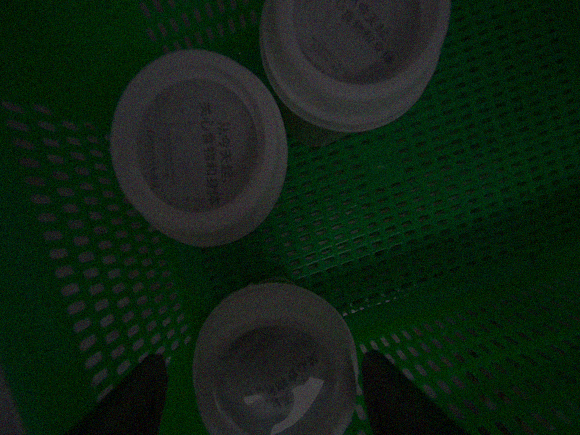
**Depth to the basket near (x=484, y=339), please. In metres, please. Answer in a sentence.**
It's 0.147m away.

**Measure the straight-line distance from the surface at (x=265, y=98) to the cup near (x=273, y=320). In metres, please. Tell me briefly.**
Estimated: 0.076m.

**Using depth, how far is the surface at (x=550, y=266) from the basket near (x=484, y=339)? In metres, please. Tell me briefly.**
~0.081m

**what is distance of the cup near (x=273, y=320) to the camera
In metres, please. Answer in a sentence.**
The cup near (x=273, y=320) sits about 0.089m away.

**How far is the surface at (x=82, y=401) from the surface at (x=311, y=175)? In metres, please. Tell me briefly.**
About 0.157m, straight-line.

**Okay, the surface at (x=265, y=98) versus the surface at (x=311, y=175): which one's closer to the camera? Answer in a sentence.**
The surface at (x=265, y=98) is in front.

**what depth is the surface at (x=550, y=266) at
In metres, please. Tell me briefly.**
About 0.182m.

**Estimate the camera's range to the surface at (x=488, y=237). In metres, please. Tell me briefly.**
Maybe 0.183m.

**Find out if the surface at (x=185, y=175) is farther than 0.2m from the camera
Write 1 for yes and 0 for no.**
0

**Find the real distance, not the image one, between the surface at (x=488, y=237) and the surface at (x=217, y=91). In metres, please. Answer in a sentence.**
The distance is about 0.196m.

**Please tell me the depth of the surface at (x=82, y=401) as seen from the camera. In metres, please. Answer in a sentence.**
It's roughly 0.082m from the lens.

